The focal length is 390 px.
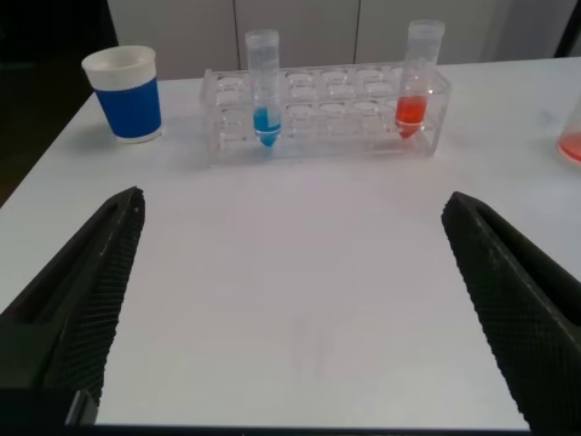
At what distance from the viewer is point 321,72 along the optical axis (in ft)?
1.369

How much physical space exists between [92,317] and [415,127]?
0.387m

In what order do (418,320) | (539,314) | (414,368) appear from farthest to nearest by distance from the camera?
(418,320) > (414,368) > (539,314)

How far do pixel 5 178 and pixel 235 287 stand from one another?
6.336 feet

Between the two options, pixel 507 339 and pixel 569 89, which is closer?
pixel 507 339

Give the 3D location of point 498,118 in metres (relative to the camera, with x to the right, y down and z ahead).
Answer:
(0.243, -0.118, 0.481)

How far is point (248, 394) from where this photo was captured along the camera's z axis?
230 mm

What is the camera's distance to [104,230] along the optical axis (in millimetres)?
93

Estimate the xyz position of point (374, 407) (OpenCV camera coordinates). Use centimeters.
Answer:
(4.7, 10.8, 22.7)

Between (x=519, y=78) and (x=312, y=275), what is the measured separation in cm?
46.5

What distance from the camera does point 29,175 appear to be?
40.3cm

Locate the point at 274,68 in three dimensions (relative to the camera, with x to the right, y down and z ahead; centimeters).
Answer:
(-1.6, -14.2, 37.2)

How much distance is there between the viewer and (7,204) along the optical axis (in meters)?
0.365

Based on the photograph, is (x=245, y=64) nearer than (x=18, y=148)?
Yes

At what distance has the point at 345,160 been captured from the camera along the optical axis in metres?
0.416

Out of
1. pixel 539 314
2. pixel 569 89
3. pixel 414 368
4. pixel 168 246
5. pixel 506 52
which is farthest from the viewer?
pixel 506 52

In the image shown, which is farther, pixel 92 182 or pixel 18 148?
pixel 18 148

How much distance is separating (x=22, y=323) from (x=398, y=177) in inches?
14.37

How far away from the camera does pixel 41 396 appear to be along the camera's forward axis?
5.7cm

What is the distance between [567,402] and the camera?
7.5 centimetres

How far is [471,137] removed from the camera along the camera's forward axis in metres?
0.448

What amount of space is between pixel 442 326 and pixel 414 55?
24.5 cm

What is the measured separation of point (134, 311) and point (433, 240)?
0.785 ft
